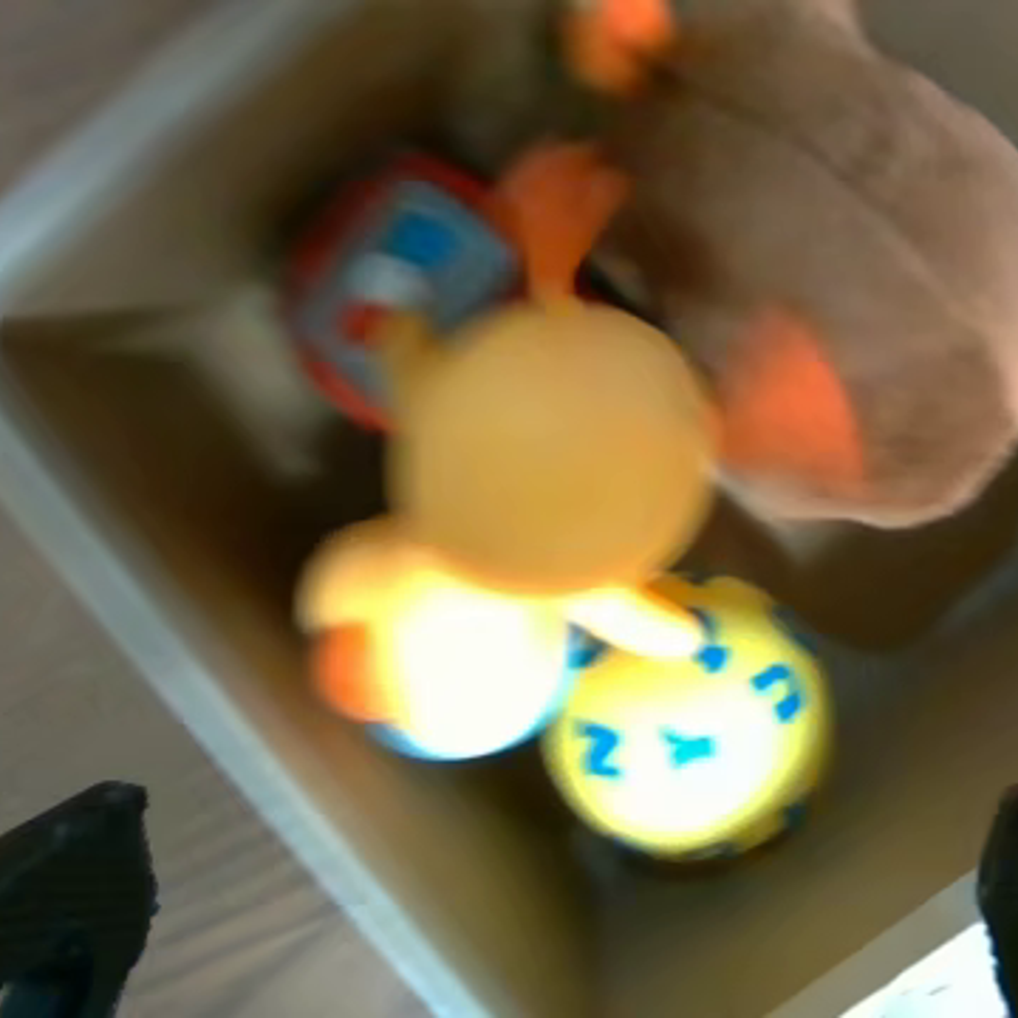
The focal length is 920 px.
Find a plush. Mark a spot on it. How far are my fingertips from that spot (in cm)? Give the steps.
Where the fingertips would meet: pixel (544, 836), depth ≈ 9.5 cm
Plush: pixel (849, 241), depth ≈ 16.5 cm
Ahead = object depth - fingertip depth = 16.5 - 9.5 = 7.0 cm
Right of the fingertips ≈ 5.4 cm
Down from the fingertips ≈ -8.2 cm
Distance = √(ahead² + right² + down²) = √(7.0² + 5.4² + (-8.2)²) = 12.1 cm
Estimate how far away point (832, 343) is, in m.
0.171
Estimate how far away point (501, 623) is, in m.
0.183
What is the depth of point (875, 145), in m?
0.160
